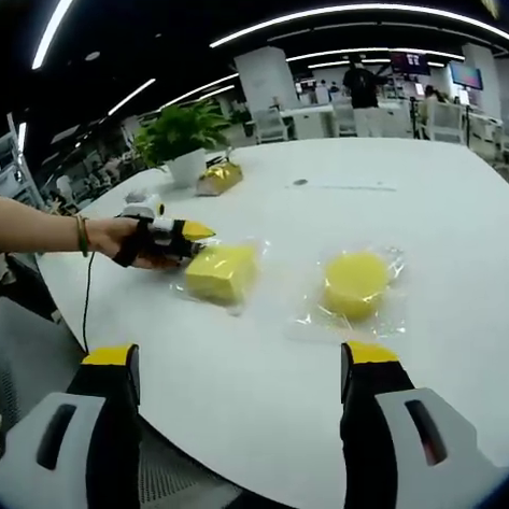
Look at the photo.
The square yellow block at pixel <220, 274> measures 10 cm across.
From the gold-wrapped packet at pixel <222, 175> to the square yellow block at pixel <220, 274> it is 45 cm.
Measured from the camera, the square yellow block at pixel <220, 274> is 30 cm away.
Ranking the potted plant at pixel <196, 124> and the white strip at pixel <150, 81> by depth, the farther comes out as the white strip.
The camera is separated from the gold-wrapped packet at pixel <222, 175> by 66 cm.
